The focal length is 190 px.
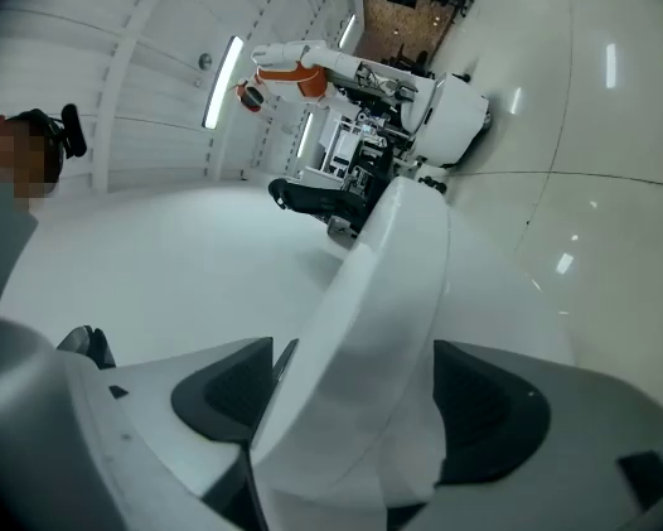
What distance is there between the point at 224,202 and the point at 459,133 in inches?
87.35

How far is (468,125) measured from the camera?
62.4 centimetres

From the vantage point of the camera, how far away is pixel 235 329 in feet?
2.343

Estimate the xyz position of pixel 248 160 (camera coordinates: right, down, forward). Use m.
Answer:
(-1.714, -2.085, 3.404)

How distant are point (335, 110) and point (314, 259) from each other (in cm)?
112.0

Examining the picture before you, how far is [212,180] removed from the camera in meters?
2.605

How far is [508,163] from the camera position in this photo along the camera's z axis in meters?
0.483

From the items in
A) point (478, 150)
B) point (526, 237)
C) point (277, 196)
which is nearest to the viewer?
point (526, 237)

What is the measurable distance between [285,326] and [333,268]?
69.6 centimetres

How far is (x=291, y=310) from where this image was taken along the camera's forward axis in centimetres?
91.2

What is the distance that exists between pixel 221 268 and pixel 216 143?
8.356 feet

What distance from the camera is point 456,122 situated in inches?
25.04

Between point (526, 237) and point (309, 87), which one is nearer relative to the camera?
point (526, 237)

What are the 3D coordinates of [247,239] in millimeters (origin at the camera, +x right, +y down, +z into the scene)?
(-643, -195, 1399)

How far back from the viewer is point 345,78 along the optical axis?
2.772 feet

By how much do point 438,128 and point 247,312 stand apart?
123.4 centimetres

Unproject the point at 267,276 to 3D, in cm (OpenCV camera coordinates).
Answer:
(-36.9, 6.8, 108.8)

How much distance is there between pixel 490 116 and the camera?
60.2 centimetres

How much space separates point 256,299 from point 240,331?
206 mm

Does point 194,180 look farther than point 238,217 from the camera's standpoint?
Yes

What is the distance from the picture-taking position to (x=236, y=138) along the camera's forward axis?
275.2cm

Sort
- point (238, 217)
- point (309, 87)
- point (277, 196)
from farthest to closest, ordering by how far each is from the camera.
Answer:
1. point (238, 217)
2. point (277, 196)
3. point (309, 87)
